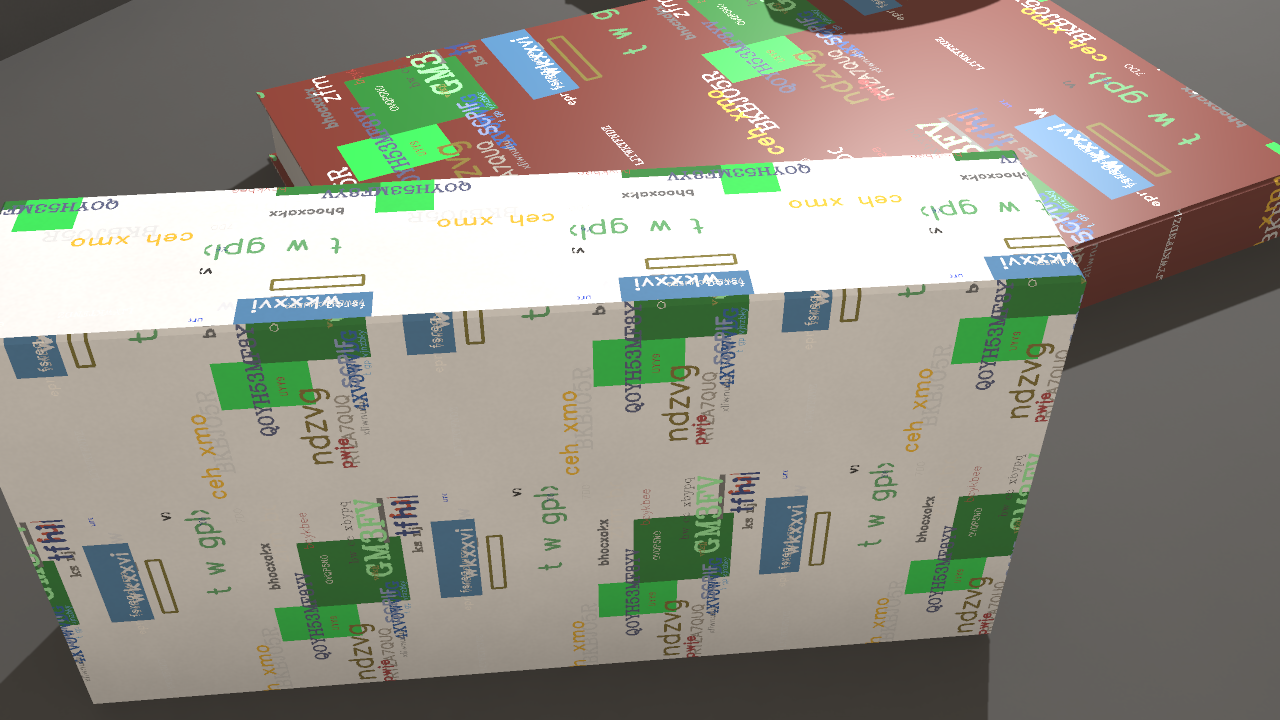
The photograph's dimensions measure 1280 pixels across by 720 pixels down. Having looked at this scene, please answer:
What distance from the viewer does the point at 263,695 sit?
268mm

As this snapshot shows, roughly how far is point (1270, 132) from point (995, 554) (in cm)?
23.0

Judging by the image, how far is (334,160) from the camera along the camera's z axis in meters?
0.369

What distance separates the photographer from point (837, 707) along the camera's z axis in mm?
267

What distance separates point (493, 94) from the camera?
39.5 centimetres

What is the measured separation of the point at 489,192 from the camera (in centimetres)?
23.7

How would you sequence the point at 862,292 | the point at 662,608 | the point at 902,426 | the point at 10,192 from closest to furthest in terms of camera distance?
the point at 862,292 → the point at 902,426 → the point at 662,608 → the point at 10,192

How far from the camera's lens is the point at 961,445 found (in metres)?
0.242

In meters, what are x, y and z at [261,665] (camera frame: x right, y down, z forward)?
(-0.072, 0.058, 0.263)

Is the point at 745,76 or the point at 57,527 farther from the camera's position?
the point at 745,76

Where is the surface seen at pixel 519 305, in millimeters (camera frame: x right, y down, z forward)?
(-19, -8, 214)

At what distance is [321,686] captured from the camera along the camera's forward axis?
270 millimetres

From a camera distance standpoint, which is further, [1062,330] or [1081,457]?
[1081,457]

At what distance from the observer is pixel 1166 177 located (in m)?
0.365

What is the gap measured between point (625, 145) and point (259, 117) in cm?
12.5

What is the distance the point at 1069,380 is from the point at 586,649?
14.3 cm

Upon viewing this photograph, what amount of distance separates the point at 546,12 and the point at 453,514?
281 mm
